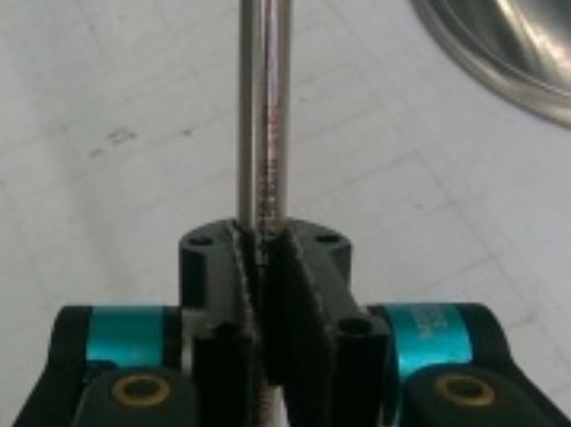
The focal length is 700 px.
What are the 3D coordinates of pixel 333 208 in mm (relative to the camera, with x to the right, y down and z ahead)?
(13, -1, 207)

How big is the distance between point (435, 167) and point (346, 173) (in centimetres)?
2.6

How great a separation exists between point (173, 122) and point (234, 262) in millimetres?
136

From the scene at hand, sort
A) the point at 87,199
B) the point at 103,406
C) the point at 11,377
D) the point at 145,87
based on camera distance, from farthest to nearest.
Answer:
the point at 145,87
the point at 87,199
the point at 11,377
the point at 103,406

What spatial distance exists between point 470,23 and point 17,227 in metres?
0.16

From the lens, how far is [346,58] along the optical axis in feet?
0.77

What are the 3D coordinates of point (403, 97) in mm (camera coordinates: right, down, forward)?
(36, -36, 227)

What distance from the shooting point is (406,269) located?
0.654 feet

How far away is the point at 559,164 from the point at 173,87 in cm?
12.0

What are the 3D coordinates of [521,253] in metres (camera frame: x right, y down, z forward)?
(0.065, 0.012, 0.203)

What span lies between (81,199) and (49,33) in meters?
0.07

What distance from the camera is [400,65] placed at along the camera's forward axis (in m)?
0.23

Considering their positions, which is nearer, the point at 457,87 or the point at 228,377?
the point at 228,377

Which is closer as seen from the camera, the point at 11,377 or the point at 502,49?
the point at 11,377

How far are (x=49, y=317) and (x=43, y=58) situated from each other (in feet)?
0.31

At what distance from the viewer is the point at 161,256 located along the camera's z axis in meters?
0.20

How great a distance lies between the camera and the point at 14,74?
0.23 m

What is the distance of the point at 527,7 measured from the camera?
0.24 meters

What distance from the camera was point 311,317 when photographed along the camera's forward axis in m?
0.08

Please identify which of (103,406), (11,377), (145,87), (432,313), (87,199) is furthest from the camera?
(145,87)

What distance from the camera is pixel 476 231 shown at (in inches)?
8.11

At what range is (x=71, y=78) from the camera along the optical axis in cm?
22.7
